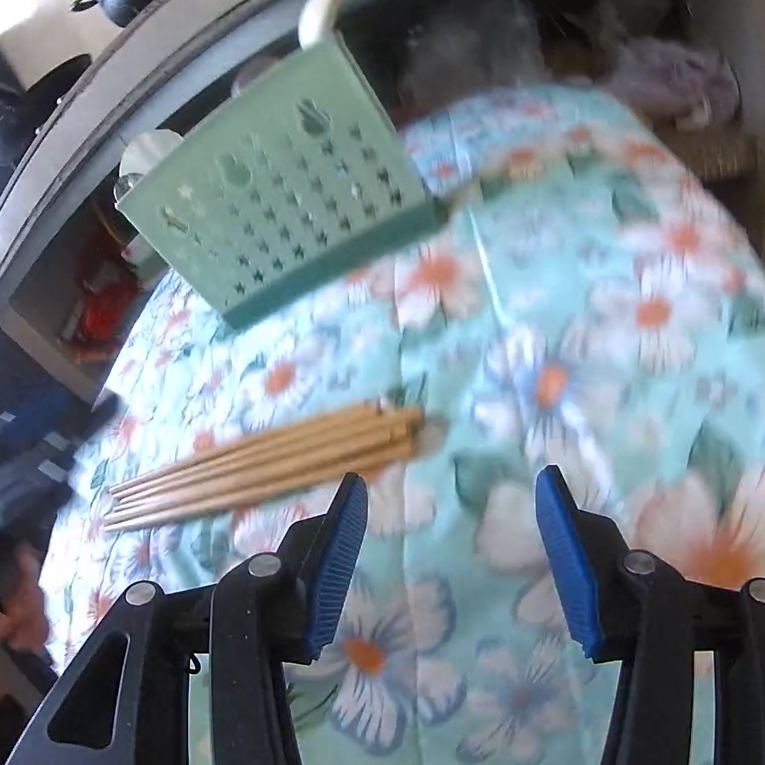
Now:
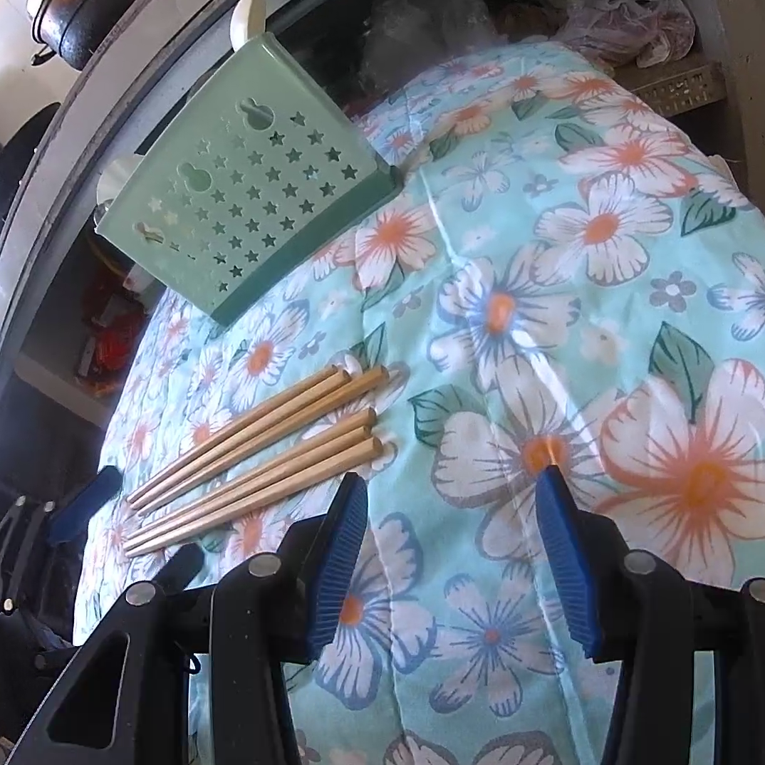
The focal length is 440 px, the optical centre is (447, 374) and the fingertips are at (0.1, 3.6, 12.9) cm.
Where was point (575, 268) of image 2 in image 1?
[627, 351]
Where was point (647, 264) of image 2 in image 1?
[694, 359]
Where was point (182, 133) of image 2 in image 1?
[229, 122]
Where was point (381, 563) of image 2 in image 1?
[412, 619]
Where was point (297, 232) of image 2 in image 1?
[330, 249]
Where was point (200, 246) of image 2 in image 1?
[225, 243]
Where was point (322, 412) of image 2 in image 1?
[351, 453]
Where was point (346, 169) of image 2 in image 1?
[393, 192]
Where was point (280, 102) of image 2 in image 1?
[340, 110]
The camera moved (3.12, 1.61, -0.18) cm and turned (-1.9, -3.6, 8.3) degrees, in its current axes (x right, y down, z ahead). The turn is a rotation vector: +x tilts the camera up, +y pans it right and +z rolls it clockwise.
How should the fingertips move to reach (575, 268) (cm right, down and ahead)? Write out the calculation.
Match in image 1: (627, 351)
Lens distortion: small
Corrected for the turn = (627, 351) rotated by (1.9, 3.6, -8.3) degrees = (654, 307)
Shift in x = 654 − 575 = 79 px
Pixels from centre = 654 − 447 = 207 px
Depth = (focal length × move right − pixels from centre × move ahead) ÷ shift = (440 × 3.12 − 207 × (-0.18)) ÷ 79 = (1372.8 − (-37.26)) ÷ 79 = 1410.06 ÷ 79 = 17.8 cm
Right of the camera ≈ 5.5 cm
Down from the camera ≈ -4.5 cm
Offset = (right, down, depth) − fingertips = (5.5, -4.5, 17.8) − (0.1, 3.6, 12.9) = (5.4, -8.1, 4.9) cm
Between the fingers? no
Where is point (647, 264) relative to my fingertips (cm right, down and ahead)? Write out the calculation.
Match in image 1: (694, 359)
Lens distortion: too large to triangulate
Depth ≈ 15.5 cm
Right of the camera ≈ 7.8 cm
Down from the camera ≈ -4.3 cm
Offset = (right, down, depth) − fingertips = (7.8, -4.3, 15.5) − (0.1, 3.6, 12.9) = (7.7, -7.9, 2.6) cm
Between the fingers? no
